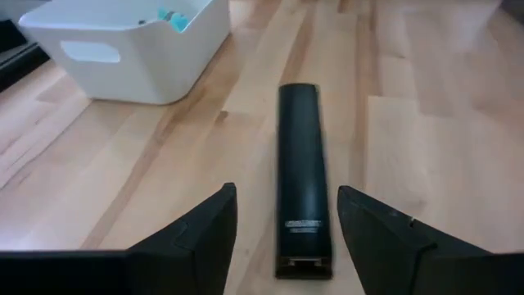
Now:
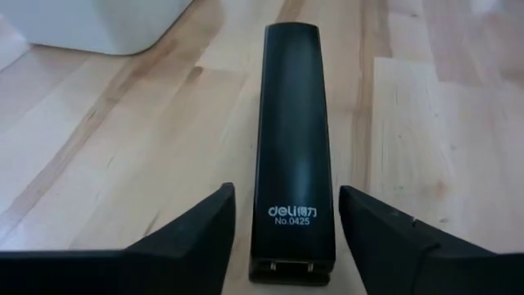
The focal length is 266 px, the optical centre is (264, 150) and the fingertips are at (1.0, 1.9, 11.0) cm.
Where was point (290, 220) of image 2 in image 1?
[302, 230]
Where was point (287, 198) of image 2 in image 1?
[299, 214]
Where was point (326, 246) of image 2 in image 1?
[328, 245]
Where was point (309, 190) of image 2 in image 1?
[315, 207]
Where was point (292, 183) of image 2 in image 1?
[302, 202]
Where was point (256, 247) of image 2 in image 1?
[279, 249]
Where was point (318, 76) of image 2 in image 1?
[318, 124]
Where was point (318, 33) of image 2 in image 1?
[316, 88]
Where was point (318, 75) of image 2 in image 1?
[318, 123]
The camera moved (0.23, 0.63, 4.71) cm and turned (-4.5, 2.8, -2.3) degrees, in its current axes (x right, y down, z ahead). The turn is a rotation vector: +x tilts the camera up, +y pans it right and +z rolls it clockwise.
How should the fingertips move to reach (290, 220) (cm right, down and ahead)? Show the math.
In image 1: (302, 230)
Lens distortion: small
With the camera's turn undone = (302, 230) rotated by (4.5, -2.8, 2.3) degrees = (285, 208)
Disparity in y = 208 - 220 = -12 px
Pixels from centre = 208 - 150 = 58 px
Depth = (focal length * move down - pixels from centre * move ahead) / disparity = (266 * 0.63 - 58 * 4.71) / (-12) = (167.58 - 273.18) / (-12) = -105.6 / (-12) = 8.8 cm
Right of the camera = (x - centre x) * depth / focal length = (290 - 264) * 8.8 / 266 = 0.9 cm
Down from the camera = (y - centre y) * depth / focal length = (220 - 150) * 8.8 / 266 = 2.3 cm
Offset = (right, down, depth) - fingertips = (0.9, 2.3, 8.8) - (1.0, 1.9, 11.0) = (-0.1, 0.4, -2.2) cm
If I closed now, would that point be between the fingertips? yes
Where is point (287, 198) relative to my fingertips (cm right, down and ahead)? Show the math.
In image 1: (299, 214)
Lens distortion: small
With the camera's turn undone = (299, 214) rotated by (4.5, -2.8, 2.3) degrees = (283, 193)
Disparity in y = 193 - 198 = -5 px, too small to triangulate
Depth by eye ~ 9.8 cm
Right of the camera = (x - centre x) * depth / focal length = (287 - 264) * 9.8 / 266 = 0.8 cm
Down from the camera = (y - centre y) * depth / focal length = (198 - 150) * 9.8 / 266 = 1.8 cm
Offset = (right, down, depth) - fingertips = (0.8, 1.8, 9.8) - (1.0, 1.9, 11.0) = (-0.2, -0.1, -1.2) cm
If I closed now, would that point be between the fingertips? yes
